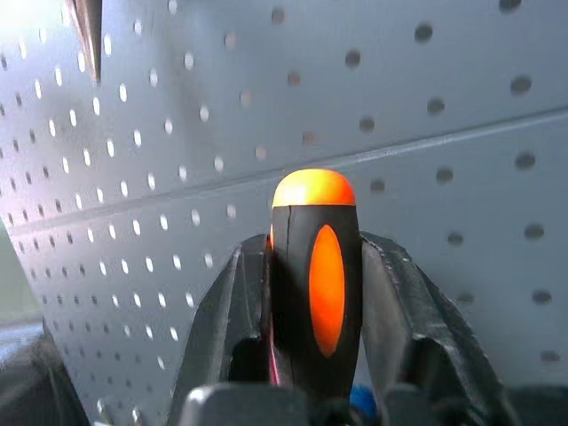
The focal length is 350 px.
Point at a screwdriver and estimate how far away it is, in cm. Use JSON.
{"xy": [315, 276], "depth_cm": 8.3}
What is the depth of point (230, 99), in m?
0.160
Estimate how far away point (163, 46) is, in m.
0.166
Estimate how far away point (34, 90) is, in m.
0.204
